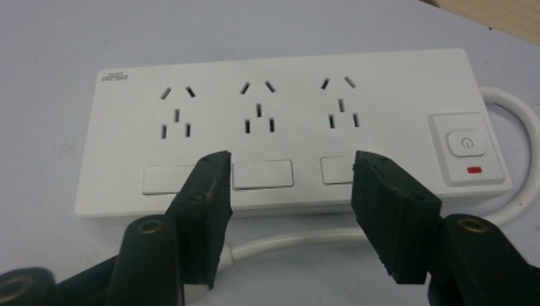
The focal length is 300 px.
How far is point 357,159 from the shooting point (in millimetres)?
97

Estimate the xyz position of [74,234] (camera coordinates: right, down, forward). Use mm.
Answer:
(-108, 45, 160)

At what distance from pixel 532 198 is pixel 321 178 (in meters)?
0.115

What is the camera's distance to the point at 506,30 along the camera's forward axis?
232mm

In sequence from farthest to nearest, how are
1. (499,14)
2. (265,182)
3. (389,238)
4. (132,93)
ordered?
(499,14) → (132,93) → (265,182) → (389,238)

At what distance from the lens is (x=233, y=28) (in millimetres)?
212

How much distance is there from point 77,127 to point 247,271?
13.8 cm

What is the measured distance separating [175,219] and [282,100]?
105 mm

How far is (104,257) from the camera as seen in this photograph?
0.509 ft

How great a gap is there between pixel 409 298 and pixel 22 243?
206mm

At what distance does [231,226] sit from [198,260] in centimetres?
9.0

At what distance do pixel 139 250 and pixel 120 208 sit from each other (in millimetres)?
92

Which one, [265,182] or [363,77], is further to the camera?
[363,77]

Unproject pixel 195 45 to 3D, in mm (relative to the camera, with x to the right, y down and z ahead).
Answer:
(-52, -75, 206)

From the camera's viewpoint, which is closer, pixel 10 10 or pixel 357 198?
pixel 357 198

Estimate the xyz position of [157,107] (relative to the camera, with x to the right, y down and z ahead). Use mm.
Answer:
(-61, -25, 160)

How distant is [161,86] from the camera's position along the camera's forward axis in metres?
0.165

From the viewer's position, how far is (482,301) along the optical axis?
51 millimetres

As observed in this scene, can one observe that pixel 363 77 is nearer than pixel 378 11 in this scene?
Yes

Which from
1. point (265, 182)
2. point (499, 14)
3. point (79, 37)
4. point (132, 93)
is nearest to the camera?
point (265, 182)

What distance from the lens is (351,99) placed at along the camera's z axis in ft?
0.525

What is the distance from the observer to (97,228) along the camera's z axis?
161 mm

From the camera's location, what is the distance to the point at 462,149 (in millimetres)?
146
